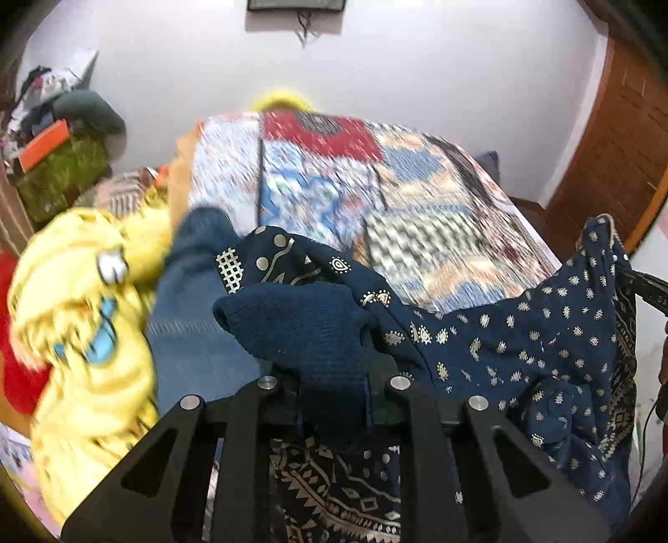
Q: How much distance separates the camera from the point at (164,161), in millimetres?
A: 1058 mm
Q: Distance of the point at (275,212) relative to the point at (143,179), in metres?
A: 0.521 m
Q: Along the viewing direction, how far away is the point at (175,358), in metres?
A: 0.201 m
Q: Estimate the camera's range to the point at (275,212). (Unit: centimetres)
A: 35.6 cm
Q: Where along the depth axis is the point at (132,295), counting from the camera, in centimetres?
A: 20.9 cm
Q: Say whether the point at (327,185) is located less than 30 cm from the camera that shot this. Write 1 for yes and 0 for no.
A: 0
